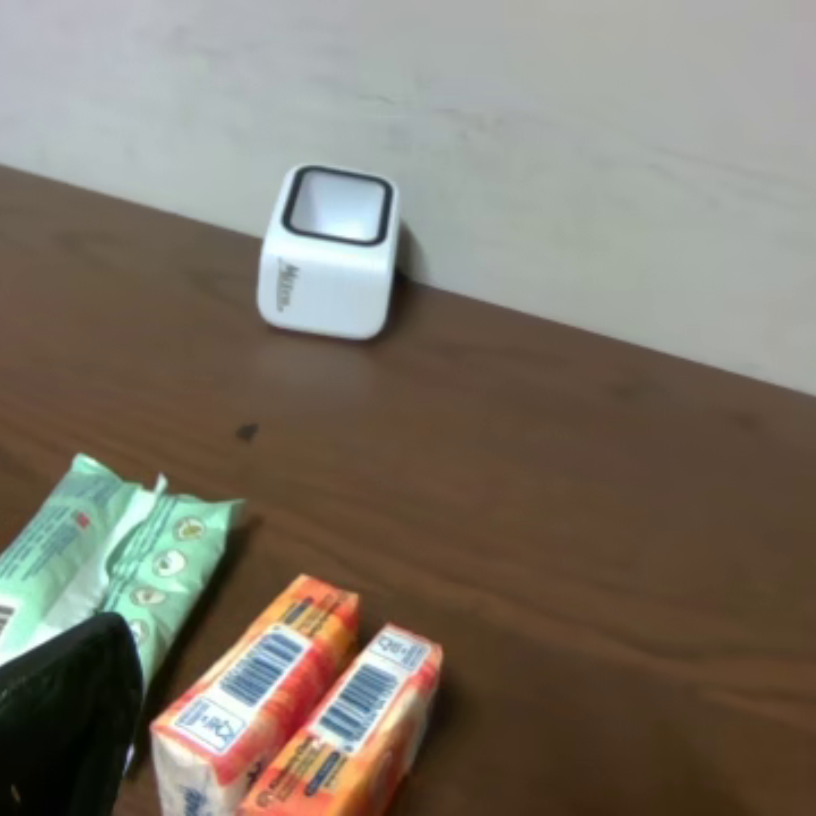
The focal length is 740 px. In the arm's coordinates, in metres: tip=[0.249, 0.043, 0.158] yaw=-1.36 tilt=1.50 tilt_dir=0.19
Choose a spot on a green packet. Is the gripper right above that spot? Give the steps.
Green packet: at (119, 547)
Going straight down, the gripper lands: below the picture
Offset right in the picture ≈ -0.125 m
Offset up in the picture ≈ 0.157 m
Picture right, in the arm's axes = (cos(yaw), sin(yaw)) = (cos(-1.36), sin(-1.36)) = (0.209, -0.978)
Picture up, in the arm's axes = (-sin(yaw), cos(yaw)) = (0.978, 0.209)
Move = offset right × picture right + offset up × picture up = -0.125 × (0.209, -0.978) + 0.157 × (0.978, 0.209) = (0.127, 0.155) m
Target = tip + move = (0.249, 0.043) + (0.127, 0.155) = (0.376, 0.198) m
Length of the move = √(0.127² + 0.155²) = 0.200 m
Lined up (within 0.02 m)? 0.200 ≥ 0.02, so no
